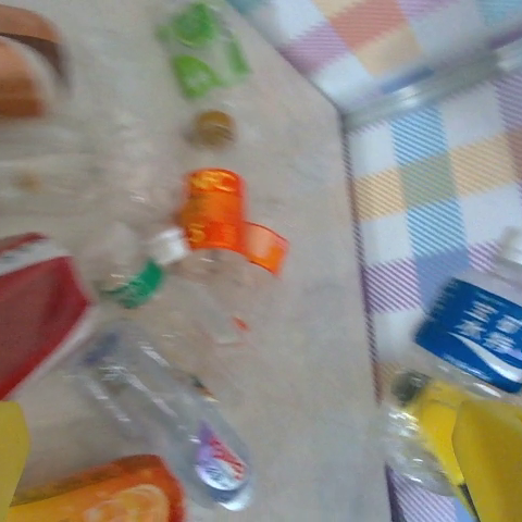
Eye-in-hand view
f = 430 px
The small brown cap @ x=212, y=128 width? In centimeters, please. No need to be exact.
approx. 4 centimeters
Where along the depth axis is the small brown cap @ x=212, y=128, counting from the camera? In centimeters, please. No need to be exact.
approx. 40 centimeters
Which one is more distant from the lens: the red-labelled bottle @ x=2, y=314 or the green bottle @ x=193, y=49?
the green bottle
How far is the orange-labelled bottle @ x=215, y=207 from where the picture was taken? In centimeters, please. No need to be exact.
approx. 35 centimeters
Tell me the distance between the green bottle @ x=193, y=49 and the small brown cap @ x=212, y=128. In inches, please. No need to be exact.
approx. 3 inches
